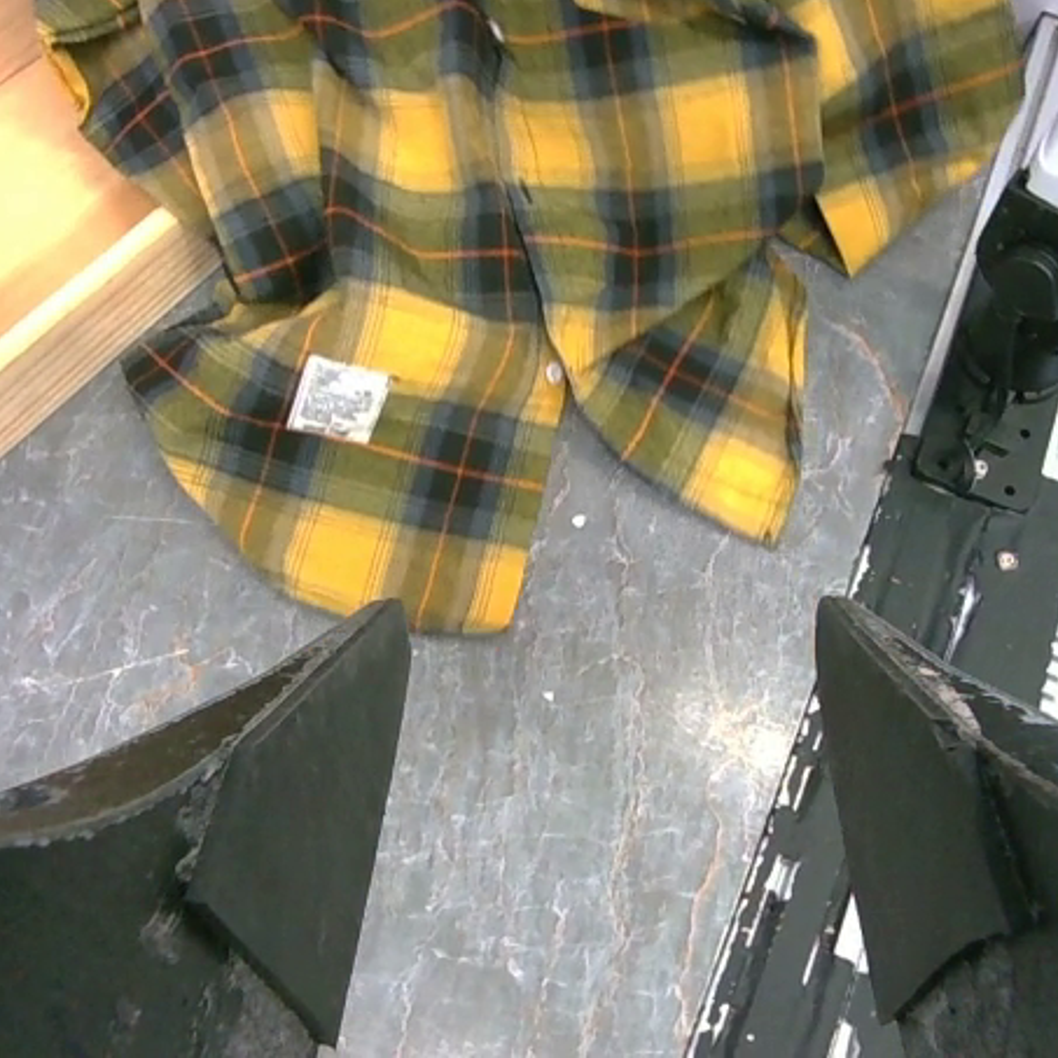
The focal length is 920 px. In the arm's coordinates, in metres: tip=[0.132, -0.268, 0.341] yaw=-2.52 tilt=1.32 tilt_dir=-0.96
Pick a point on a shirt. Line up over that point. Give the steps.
Shirt: pixel (496, 171)
Where the gripper would land: (590, 819)
Gap right in the image ≈ -0.055 m
Gap up in the image ≈ 0.331 m
Image right, in the arm's axes = (cos(yaw), sin(yaw)) = (cos(-2.52), sin(-2.52)) = (-0.813, -0.582)
Image up, in the arm's axes = (-sin(yaw), cos(yaw)) = (0.582, -0.813)
Move = gap right * image right + gap up * image up = -0.055 * (-0.813, -0.582) + 0.331 * (0.582, -0.813) = (0.237, -0.237) m
Goal = tip + move = (0.132, -0.268) + (0.237, -0.237) = (0.369, -0.505) m
Distance to move = sqrt(0.237^2 + (-0.237)^2) = 0.335 m
Lined up before the move (within 0.02 m)? 0.335 >= 0.02, so no
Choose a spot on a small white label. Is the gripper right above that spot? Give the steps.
Small white label: pixel (339, 398)
Where the gripper would land: (590, 819)
Gap right in the image ≈ -0.139 m
Gap up in the image ≈ 0.215 m
Image right, in the arm's axes = (cos(yaw), sin(yaw)) = (cos(-2.52), sin(-2.52)) = (-0.813, -0.582)
Image up, in the arm's axes = (-sin(yaw), cos(yaw)) = (0.582, -0.813)
Move = gap right * image right + gap up * image up = -0.139 * (-0.813, -0.582) + 0.215 * (0.582, -0.813) = (0.238, -0.094) m
Goal = tip + move = (0.132, -0.268) + (0.238, -0.094) = (0.370, -0.362) m
Distance to move = sqrt(0.238^2 + (-0.094)^2) = 0.256 m
Lined up (within 0.02 m)? 0.256 >= 0.02, so no
